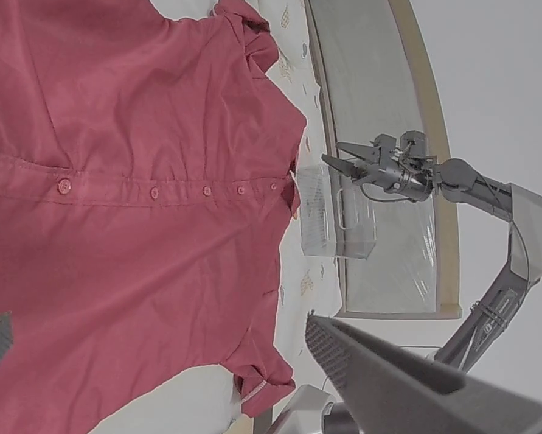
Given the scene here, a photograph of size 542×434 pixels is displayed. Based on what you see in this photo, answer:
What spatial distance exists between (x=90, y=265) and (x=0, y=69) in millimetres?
159

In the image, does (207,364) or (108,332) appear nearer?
(108,332)

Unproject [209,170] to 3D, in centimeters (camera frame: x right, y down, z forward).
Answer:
(-7.7, -5.9, 40.0)

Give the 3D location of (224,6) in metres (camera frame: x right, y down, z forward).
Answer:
(-0.052, -0.319, 0.419)

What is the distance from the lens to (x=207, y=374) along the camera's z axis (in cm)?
39.3

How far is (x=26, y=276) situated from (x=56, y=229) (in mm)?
42

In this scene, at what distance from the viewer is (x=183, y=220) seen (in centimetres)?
33.1

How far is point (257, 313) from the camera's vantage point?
1.655ft

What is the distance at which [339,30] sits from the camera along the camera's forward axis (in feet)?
3.71

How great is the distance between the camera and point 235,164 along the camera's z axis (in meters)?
0.46

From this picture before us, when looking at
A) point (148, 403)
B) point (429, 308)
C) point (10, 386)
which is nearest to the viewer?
point (10, 386)

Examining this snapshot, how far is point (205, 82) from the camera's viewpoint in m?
0.40

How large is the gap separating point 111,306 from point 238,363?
238 mm

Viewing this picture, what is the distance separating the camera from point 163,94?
31.5cm

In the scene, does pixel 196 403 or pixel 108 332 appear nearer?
pixel 108 332

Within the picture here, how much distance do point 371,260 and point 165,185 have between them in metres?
0.97

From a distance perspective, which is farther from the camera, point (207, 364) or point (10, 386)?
point (207, 364)

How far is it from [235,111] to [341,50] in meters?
0.88

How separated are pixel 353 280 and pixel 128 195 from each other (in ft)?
3.37

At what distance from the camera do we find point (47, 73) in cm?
17.6

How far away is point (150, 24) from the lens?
27.4cm

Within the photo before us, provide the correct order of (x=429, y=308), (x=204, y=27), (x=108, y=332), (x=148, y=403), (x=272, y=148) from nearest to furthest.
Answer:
1. (x=108, y=332)
2. (x=148, y=403)
3. (x=204, y=27)
4. (x=272, y=148)
5. (x=429, y=308)

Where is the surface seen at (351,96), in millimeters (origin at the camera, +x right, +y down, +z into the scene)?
(311, -419, 1132)
